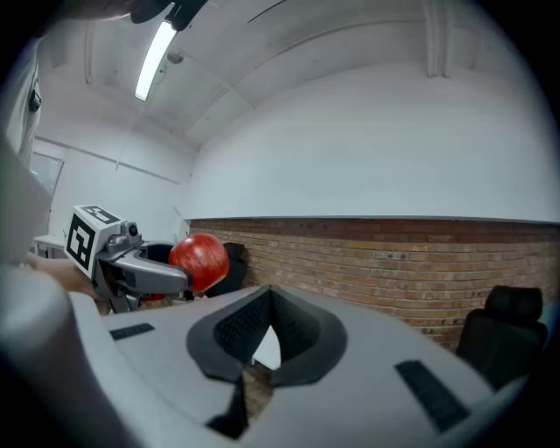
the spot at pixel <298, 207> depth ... 92.7 centimeters
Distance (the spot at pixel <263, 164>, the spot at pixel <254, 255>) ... 88.8 centimeters
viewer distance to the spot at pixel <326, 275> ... 87.0 centimeters
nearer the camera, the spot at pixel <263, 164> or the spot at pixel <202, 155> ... The spot at pixel <263, 164>
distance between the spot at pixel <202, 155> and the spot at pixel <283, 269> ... 260.7 centimeters
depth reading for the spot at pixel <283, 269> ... 107.3 centimeters
